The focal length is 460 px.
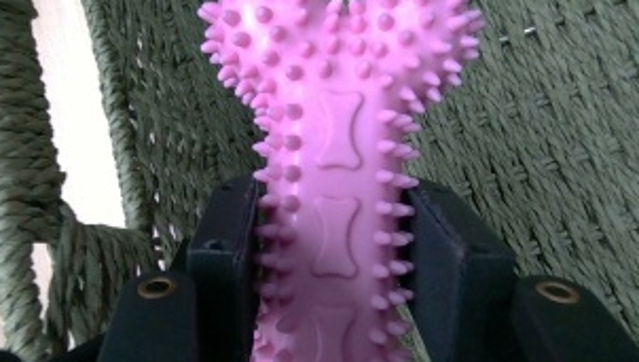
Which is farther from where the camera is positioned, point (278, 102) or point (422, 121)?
point (422, 121)

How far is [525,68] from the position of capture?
17.8 cm

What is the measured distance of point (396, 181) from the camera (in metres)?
0.076

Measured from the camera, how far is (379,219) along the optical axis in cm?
7.5

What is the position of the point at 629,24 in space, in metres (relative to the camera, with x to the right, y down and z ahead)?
(0.111, -0.057, 0.174)

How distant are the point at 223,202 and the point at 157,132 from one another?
0.079 meters

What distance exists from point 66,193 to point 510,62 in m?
0.208

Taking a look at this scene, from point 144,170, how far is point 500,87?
13.2cm

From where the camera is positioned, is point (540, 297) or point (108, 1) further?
point (108, 1)

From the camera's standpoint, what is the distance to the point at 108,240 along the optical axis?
0.284 ft

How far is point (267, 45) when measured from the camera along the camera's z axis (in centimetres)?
7.5

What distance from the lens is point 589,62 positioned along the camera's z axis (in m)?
0.174

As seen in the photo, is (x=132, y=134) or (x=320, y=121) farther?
(x=132, y=134)

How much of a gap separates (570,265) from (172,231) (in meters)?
0.136

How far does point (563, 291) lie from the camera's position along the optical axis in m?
0.066

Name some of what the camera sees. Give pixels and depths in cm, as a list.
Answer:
- pink spiky bone-shaped toy (337, 115): 7.3 cm

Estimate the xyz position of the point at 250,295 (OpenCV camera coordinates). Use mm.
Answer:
(-11, 18, 73)

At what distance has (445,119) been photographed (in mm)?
181
